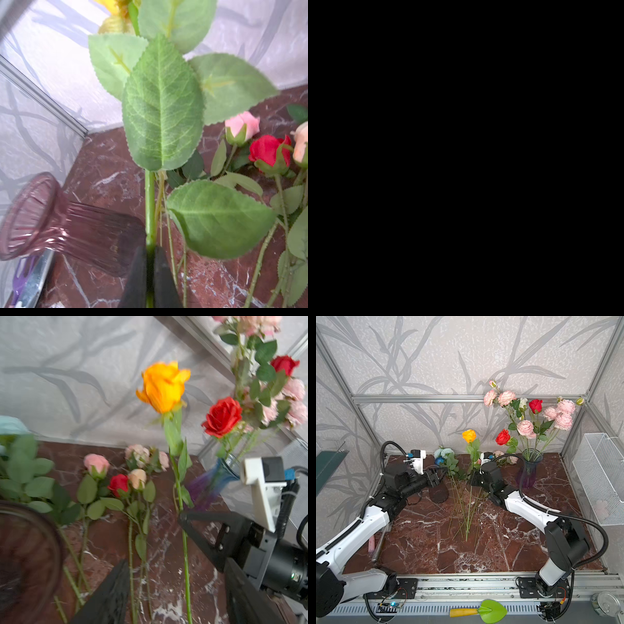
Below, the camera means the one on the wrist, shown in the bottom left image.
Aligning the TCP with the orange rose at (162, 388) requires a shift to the left.
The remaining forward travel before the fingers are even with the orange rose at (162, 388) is 8 inches.
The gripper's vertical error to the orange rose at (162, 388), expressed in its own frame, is 3 inches up.
